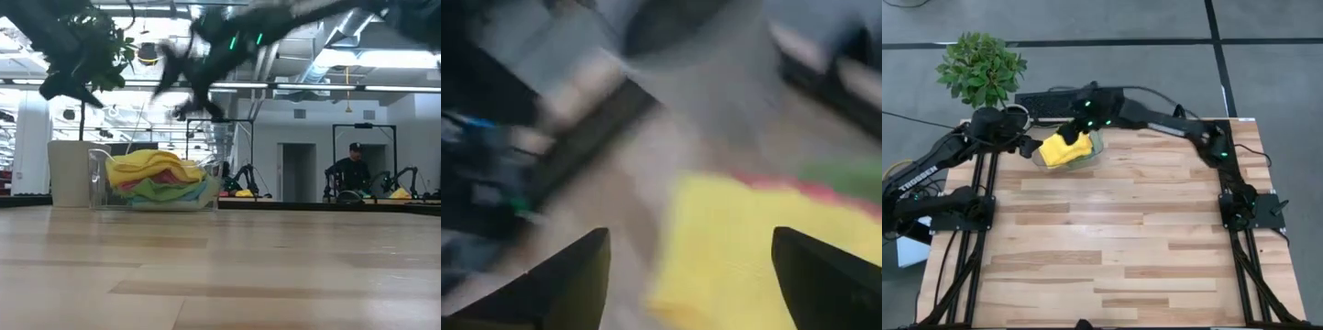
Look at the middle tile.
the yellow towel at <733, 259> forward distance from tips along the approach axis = 6.5 centimeters
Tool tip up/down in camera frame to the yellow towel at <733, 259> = Down
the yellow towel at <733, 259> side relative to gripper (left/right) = Right
